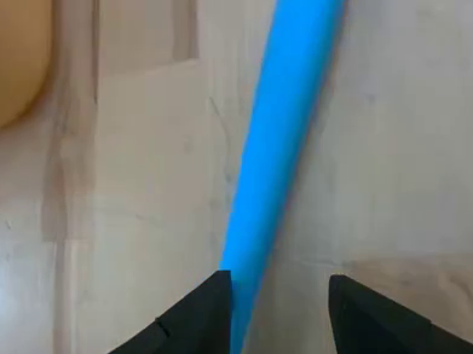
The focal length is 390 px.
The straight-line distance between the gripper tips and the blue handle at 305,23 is 3.4 inches.
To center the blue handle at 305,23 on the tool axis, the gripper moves 0.4 inches to the right and 2.9 inches up.
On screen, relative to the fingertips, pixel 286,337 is lower.
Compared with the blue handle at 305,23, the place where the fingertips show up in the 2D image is lower.
